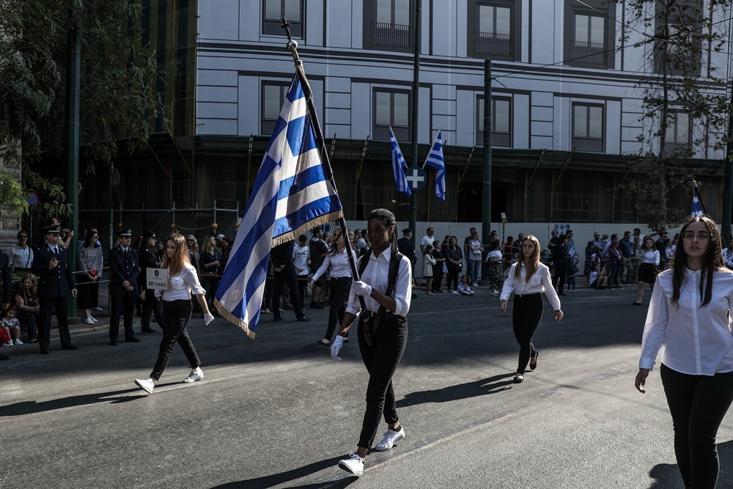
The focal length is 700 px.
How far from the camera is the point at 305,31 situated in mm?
26219

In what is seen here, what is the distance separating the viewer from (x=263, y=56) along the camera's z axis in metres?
25.6

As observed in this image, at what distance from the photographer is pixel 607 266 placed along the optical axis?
23328mm

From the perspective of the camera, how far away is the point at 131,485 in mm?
4988

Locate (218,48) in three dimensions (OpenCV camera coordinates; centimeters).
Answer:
(-533, -703, 2528)

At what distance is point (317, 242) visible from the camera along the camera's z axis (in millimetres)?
17062

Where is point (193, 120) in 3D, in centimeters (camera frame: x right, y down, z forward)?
(-610, -438, 2489)

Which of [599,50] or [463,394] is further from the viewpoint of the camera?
[599,50]

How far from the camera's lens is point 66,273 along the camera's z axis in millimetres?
10820

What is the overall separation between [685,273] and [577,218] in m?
26.5

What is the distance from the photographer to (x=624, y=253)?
23828 millimetres

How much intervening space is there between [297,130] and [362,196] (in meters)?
21.6

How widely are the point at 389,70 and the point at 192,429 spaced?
22390 mm

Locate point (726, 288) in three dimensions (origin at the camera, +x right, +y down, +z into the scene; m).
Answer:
(2.23, 0.27, 4.36)

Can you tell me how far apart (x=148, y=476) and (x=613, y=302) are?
15.2 m

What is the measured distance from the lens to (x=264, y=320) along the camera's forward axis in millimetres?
13977

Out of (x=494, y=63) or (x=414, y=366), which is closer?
(x=414, y=366)

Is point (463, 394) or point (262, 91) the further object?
point (262, 91)

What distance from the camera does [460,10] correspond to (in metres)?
27.7

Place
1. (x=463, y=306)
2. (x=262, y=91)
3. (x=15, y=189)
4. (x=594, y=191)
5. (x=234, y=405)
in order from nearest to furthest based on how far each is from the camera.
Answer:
1. (x=234, y=405)
2. (x=15, y=189)
3. (x=463, y=306)
4. (x=262, y=91)
5. (x=594, y=191)

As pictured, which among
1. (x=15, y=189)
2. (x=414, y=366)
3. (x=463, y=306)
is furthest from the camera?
(x=463, y=306)

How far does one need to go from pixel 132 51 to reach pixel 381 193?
41.2 ft

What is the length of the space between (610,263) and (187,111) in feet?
51.2
